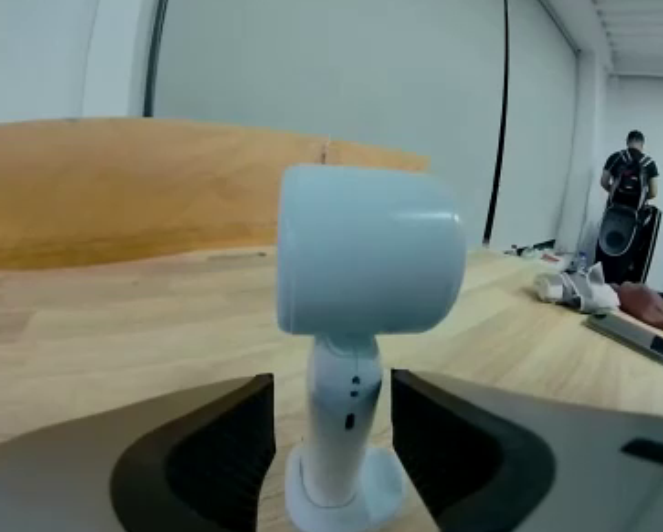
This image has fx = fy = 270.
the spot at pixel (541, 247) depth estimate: 1987 millimeters
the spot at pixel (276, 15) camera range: 660 millimeters
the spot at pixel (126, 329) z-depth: 267 millimeters
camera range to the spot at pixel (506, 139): 1396 millimeters
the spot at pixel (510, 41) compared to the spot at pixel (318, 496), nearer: the spot at pixel (318, 496)
